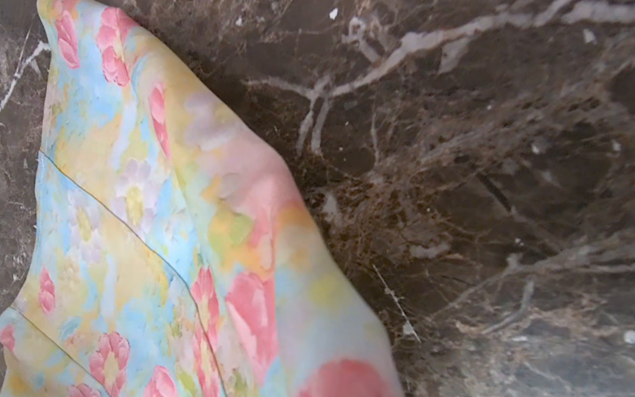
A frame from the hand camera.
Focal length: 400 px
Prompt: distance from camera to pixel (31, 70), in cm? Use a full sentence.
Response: From where the picture was taken, pixel (31, 70) is about 33 cm away.

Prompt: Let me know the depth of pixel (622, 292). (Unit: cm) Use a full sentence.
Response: In camera coordinates, pixel (622, 292) has a depth of 12 cm.

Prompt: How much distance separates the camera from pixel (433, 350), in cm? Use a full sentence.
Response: The distance from the camera to pixel (433, 350) is 16 cm.

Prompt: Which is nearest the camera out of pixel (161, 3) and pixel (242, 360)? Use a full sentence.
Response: Of pixel (161, 3) and pixel (242, 360), the shallower in depth is pixel (242, 360).

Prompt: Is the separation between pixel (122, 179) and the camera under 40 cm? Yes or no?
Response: Yes.

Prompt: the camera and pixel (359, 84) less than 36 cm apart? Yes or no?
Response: Yes.

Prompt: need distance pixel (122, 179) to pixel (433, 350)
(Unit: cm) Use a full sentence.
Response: Pixel (433, 350) lies at a distance from pixel (122, 179) of about 20 cm.

